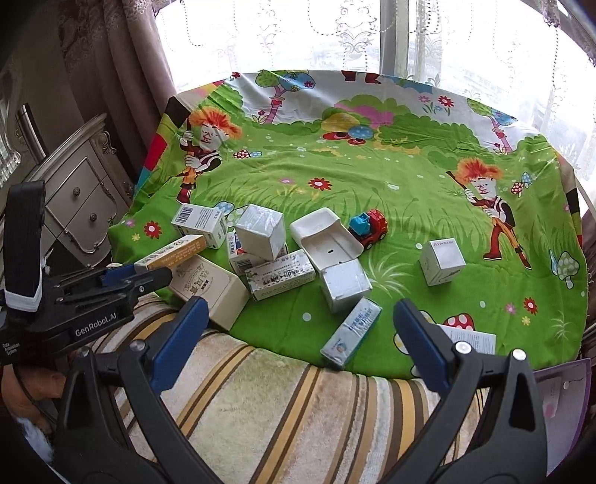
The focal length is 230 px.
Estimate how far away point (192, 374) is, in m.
0.143
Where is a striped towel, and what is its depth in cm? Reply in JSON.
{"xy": [298, 409], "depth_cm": 12.9}
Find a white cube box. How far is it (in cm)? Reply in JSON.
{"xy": [260, 234], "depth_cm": 21.2}
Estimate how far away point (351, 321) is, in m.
0.200
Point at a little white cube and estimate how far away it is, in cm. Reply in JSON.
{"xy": [443, 260], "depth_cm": 22.2}
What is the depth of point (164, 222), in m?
0.325
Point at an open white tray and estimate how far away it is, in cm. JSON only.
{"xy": [324, 238], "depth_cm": 30.1}
